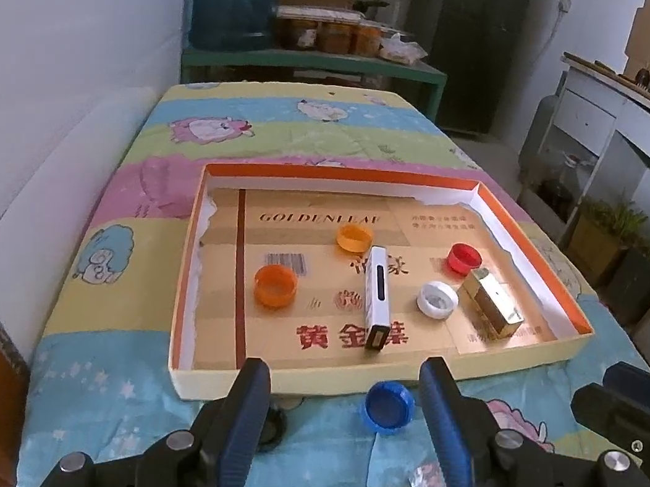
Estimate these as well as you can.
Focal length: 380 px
Which direction, right or left in the image, do you nudge the orange bottle cap at (274, 281) to move it nearer the blue bottle cap at (387, 407)?

Right

Which way in the image would the orange bottle cap at (274, 281) need to slide to cover the blue bottle cap at (387, 407), right or left?

Right

